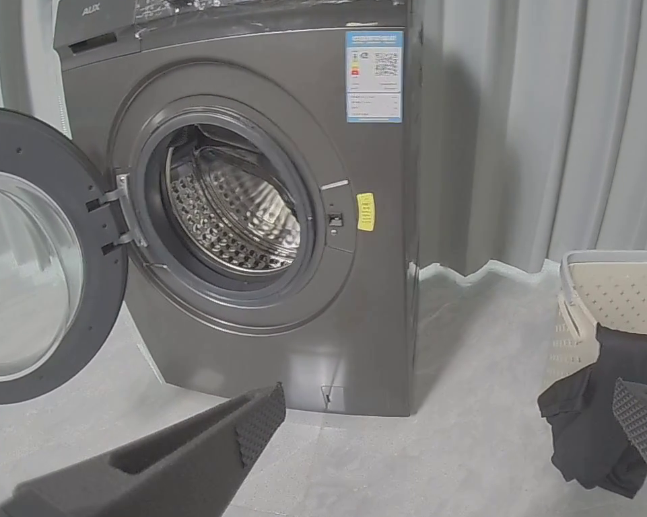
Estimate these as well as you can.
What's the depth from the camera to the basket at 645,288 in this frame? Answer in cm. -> Approximately 51.2 centimetres.
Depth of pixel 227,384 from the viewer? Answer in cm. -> Maybe 77.8 centimetres.
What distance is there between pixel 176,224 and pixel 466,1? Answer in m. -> Roughly 0.862 metres.
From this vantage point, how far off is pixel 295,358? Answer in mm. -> 666 millimetres.
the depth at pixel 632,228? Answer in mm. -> Depth: 861 millimetres.
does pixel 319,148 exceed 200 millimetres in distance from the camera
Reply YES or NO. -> YES.
